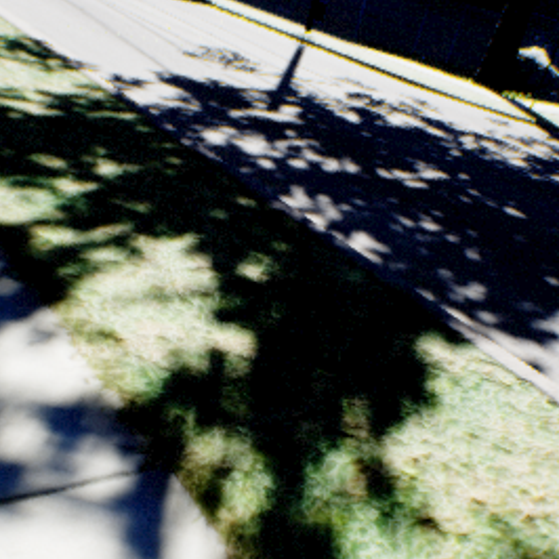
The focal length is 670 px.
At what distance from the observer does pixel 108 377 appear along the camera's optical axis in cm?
239

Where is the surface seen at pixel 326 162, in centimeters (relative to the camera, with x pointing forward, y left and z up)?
(674, -45, 110)

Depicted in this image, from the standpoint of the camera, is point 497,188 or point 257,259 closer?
point 257,259

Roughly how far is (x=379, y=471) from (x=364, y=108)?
345 inches

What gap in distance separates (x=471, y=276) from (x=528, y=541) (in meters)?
2.81

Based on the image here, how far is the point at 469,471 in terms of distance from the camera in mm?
2428

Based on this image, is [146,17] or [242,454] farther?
[146,17]

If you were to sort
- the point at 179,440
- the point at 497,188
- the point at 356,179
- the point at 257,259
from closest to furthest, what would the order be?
the point at 179,440
the point at 257,259
the point at 356,179
the point at 497,188

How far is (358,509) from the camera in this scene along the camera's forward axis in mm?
2081

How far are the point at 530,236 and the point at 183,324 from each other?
13.9 feet

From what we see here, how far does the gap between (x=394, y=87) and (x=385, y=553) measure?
1316 centimetres

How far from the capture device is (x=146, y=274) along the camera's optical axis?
3.23 metres

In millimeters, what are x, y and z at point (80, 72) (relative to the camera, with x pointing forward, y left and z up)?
(7107, 2053, 2083)

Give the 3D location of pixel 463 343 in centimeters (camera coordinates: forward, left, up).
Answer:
(344, -93, -34)

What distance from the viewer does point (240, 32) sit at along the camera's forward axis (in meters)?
16.2

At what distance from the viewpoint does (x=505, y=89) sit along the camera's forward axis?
2000cm

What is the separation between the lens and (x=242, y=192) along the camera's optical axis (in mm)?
4807

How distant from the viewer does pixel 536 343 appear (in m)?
3.99

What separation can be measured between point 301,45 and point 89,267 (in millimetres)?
15400

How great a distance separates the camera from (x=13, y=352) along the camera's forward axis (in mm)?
2389

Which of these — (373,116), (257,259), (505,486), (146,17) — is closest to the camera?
(505,486)

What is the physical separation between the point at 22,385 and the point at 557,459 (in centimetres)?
206
